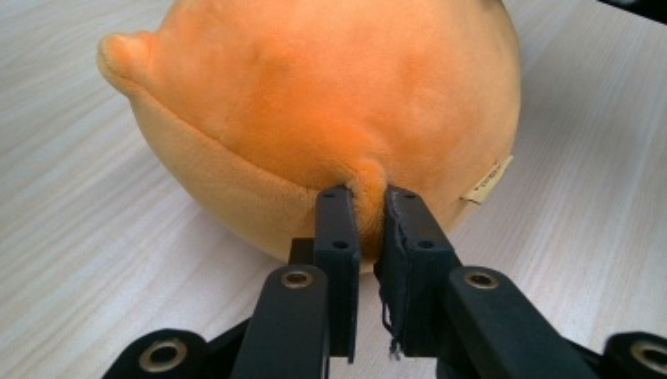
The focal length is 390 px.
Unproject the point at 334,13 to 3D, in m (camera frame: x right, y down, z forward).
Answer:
(0.000, -0.041, 0.092)

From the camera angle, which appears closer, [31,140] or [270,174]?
[270,174]

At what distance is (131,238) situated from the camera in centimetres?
17.0

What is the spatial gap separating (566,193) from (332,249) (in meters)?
0.18

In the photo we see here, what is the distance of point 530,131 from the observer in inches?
9.02

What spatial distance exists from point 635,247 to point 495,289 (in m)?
0.17

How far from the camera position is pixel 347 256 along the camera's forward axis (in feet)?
0.23

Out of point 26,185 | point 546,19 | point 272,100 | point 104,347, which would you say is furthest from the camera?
point 546,19

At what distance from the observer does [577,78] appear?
0.866 feet

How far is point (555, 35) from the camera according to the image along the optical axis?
0.966ft

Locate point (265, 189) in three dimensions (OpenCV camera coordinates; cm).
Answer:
(-1.7, 0.0, 9.6)

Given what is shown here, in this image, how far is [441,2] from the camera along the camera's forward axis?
4.84 inches

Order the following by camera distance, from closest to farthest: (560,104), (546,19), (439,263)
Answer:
1. (439,263)
2. (560,104)
3. (546,19)

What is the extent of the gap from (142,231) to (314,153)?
0.384ft

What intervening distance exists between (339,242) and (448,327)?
2.5 centimetres

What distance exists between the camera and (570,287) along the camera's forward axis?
171 millimetres

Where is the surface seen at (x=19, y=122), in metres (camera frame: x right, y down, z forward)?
(-0.165, -0.035, 0.204)

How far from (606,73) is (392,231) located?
270mm

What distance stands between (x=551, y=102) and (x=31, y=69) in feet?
1.03

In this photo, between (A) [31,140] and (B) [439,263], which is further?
(A) [31,140]

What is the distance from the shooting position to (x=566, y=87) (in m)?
0.26

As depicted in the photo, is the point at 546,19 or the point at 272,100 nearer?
the point at 272,100

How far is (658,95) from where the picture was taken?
259mm
